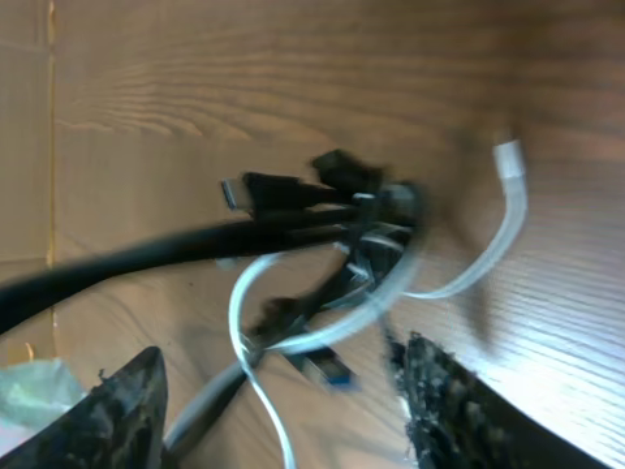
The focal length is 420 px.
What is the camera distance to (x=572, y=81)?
0.195 metres

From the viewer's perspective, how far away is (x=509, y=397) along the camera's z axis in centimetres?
22.1

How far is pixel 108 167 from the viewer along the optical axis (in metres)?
0.561

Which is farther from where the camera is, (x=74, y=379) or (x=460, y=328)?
(x=74, y=379)

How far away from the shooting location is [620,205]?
187mm

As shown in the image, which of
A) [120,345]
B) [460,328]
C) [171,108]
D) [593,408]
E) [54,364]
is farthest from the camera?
[54,364]

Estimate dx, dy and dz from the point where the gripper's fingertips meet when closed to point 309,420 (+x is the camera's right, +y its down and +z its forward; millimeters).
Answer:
(6, 106, 227)

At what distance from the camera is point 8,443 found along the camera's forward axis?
0.797 m

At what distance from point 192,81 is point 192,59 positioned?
2.1 cm

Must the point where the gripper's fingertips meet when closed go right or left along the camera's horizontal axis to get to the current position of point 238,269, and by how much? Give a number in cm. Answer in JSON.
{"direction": "left", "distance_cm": 5.7}

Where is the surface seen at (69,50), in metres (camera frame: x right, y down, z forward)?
(-0.393, -0.299, 0.646)

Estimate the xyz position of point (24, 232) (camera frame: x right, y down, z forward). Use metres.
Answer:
(-0.536, -0.004, 0.737)

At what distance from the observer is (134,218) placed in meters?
0.511

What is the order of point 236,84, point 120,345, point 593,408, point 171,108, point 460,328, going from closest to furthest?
point 593,408
point 460,328
point 236,84
point 171,108
point 120,345

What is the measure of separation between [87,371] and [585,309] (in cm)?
72.0

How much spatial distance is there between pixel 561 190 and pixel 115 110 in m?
0.519

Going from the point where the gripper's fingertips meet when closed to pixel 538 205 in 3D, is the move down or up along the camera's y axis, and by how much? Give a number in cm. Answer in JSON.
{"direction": "up", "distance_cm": 4.8}

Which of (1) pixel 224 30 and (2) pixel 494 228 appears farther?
(1) pixel 224 30

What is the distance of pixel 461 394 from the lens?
73 millimetres

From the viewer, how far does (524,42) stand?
8.15 inches

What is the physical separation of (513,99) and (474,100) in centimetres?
1.9

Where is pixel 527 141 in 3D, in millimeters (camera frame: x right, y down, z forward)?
(102, -44, 209)

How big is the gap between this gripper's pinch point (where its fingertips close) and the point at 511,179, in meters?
0.171

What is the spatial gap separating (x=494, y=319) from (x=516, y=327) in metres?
0.011

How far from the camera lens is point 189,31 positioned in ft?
1.317

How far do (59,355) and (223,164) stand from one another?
66.9 centimetres

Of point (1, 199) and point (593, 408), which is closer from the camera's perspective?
point (593, 408)
